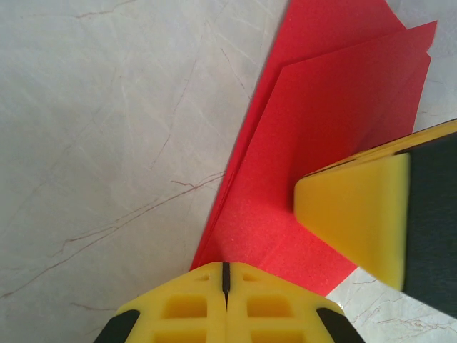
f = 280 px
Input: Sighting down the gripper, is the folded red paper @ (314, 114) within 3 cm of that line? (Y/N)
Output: N.
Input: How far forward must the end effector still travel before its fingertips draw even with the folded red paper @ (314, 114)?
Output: 4.0 cm.
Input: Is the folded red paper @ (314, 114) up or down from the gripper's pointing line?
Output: Up.
